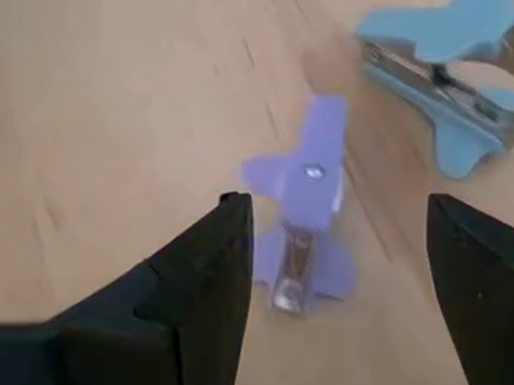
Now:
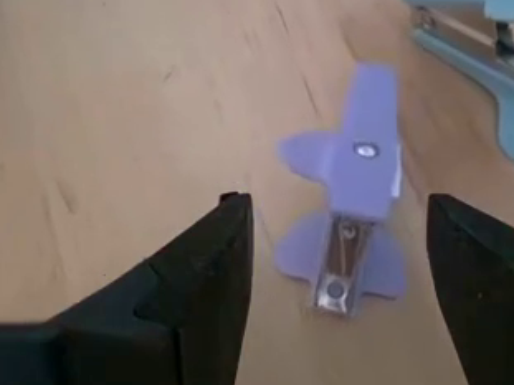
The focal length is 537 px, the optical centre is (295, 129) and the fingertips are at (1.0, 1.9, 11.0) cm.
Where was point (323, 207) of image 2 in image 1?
[277, 221]
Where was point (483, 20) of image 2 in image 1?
[416, 60]
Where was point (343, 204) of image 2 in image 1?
[293, 219]
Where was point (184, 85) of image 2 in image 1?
[158, 112]
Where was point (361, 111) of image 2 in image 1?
[314, 137]
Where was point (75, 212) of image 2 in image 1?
[61, 229]
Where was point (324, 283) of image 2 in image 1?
[281, 286]
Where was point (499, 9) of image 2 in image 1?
[426, 53]
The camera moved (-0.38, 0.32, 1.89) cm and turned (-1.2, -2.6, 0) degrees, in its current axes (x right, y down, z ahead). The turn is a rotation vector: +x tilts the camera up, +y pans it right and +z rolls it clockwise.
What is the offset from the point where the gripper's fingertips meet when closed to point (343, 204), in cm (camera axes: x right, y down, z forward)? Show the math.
In image 1: (293, 219)
Lens distortion: small
Corrected for the turn = (293, 219) rotated by (1.2, 2.6, 0) degrees = (317, 208)
Parallax in x = 317 - 343 = -26 px
Pixels from centre = 317 - 295 = 22 px
Depth = (focal length × move right - pixels from centre × move ahead) / parallax = (537 × (-0.38) - 22 × 1.89) / (-26) = (-204.06 - 41.58) / (-26) = -245.64 / (-26) = 9.4 cm
Right of the camera = (x - centre x) × depth / focal length = (343 - 295) × 9.4 / 537 = 0.8 cm
Down from the camera = (y - centre y) × depth / focal length = (204 - 129) × 9.4 / 537 = 1.3 cm
Offset = (right, down, depth) - fingertips = (0.8, 1.3, 9.4) - (1.0, 1.9, 11.0) = (-0.2, -0.6, -1.6) cm
Would closing now pinch that exact spot? maybe
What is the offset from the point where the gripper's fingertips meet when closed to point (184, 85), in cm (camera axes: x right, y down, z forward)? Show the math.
In image 1: (158, 112)
Lens distortion: small, but the parallax is too slight for a reliable depth
Estimated depth ≈ 15.2 cm
Right of the camera = (x - centre x) × depth / focal length = (184 - 295) × 15.2 / 537 = -3.1 cm
Down from the camera = (y - centre y) × depth / focal length = (85 - 129) × 15.2 / 537 = -1.2 cm
Offset = (right, down, depth) - fingertips = (-3.1, -1.2, 15.2) - (1.0, 1.9, 11.0) = (-4.1, -3.1, 4.2) cm
Would closing now pinch that exact spot? no
